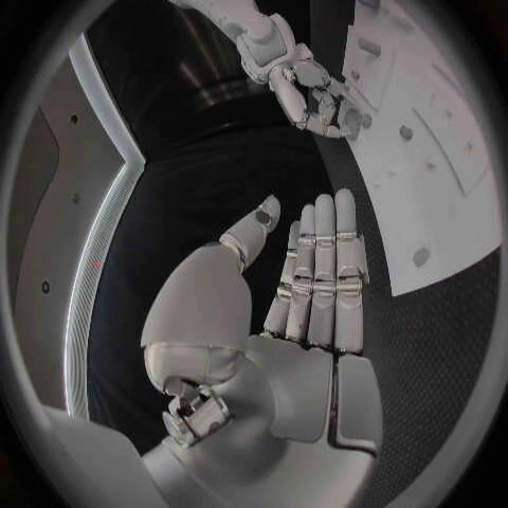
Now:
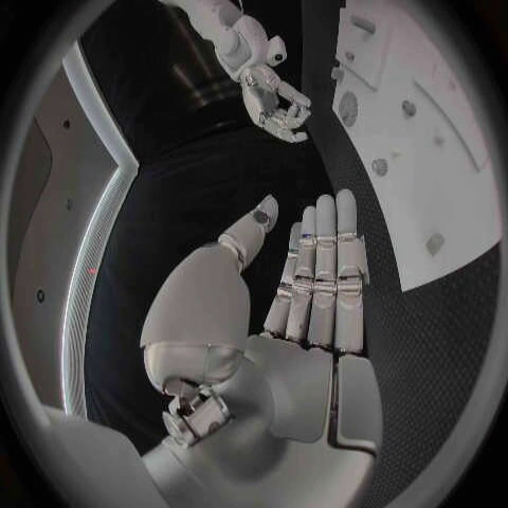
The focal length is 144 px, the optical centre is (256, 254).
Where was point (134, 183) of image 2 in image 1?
[141, 180]
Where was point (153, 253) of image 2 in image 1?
[158, 250]
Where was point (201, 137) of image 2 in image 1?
[207, 136]
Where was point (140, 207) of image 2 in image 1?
[145, 204]
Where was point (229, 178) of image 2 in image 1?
[234, 179]
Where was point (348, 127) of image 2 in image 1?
[350, 140]
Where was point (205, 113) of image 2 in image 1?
[212, 113]
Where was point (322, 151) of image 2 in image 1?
[324, 158]
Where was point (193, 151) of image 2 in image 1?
[198, 151]
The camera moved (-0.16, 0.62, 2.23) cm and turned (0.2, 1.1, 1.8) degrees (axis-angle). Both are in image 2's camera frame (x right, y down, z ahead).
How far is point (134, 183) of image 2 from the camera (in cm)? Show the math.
Same point in image 1: (141, 180)
Lens distortion: too large to triangulate
Estimated depth: about 129.1 cm
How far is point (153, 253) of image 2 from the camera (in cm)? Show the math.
Same point in image 1: (158, 250)
Lens distortion: too large to triangulate
Estimated depth: about 85.3 cm
